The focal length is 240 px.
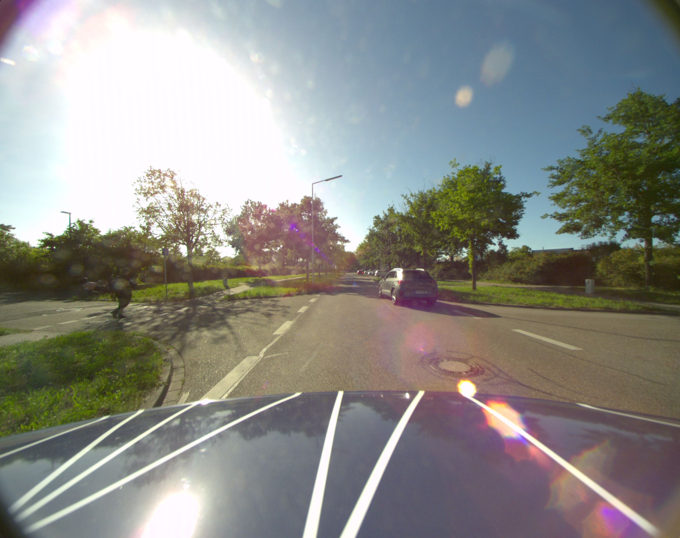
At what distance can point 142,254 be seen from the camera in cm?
2259

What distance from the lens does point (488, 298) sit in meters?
11.8

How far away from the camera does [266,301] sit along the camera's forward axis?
43.2 feet

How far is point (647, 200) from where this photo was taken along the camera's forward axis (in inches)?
431

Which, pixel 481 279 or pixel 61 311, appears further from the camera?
pixel 481 279

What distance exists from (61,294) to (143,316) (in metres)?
15.8

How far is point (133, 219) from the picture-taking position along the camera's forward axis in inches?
602

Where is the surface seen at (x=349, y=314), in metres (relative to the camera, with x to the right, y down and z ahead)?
(0.29, 1.59, 8.86)

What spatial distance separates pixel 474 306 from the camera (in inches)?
428

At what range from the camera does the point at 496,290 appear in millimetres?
14978

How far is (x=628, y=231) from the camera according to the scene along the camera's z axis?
38.4ft

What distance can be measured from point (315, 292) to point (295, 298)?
290cm

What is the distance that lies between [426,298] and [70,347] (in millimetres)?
9507

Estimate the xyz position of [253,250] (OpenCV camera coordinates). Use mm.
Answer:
(-10530, -2580, 28689)

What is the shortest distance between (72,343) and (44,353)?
0.58m

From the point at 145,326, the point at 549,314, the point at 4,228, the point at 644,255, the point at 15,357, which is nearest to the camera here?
the point at 15,357

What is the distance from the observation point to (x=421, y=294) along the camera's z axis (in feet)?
27.7

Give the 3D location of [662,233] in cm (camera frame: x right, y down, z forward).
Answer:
(1468, -175, 1091)

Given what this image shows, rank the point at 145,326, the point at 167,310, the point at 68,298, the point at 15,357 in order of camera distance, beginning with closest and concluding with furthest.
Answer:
the point at 15,357, the point at 145,326, the point at 167,310, the point at 68,298

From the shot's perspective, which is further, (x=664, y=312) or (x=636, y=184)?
(x=636, y=184)

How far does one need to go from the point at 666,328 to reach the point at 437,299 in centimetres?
631

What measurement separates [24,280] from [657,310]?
44.5 meters

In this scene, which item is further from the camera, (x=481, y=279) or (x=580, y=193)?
(x=481, y=279)
